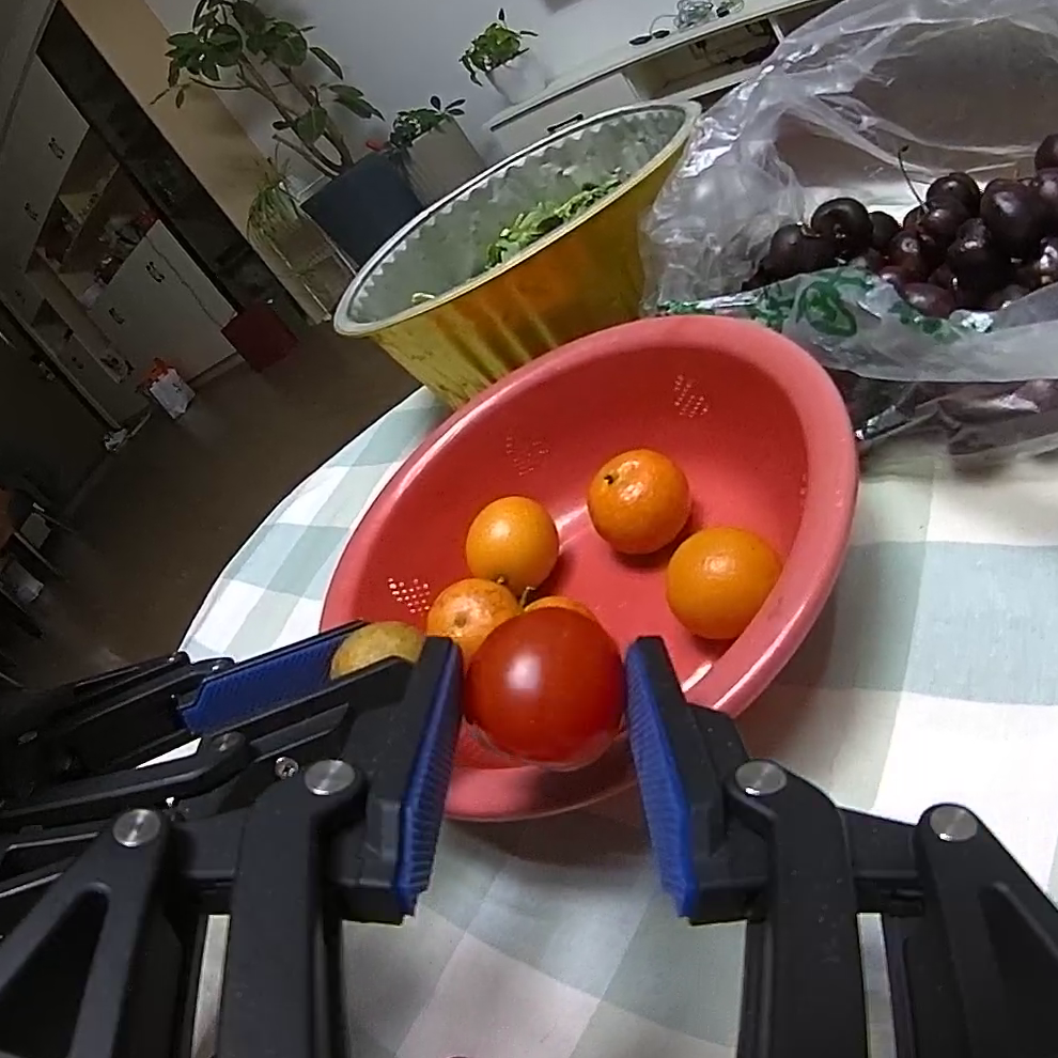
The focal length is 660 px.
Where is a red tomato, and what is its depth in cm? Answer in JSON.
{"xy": [547, 690], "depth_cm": 10.9}
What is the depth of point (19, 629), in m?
2.805
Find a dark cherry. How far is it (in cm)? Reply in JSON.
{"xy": [1010, 208], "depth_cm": 18.3}
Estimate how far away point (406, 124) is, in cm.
202.8
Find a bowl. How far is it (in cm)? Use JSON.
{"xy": [726, 397], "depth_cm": 23.4}
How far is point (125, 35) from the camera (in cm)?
205.6
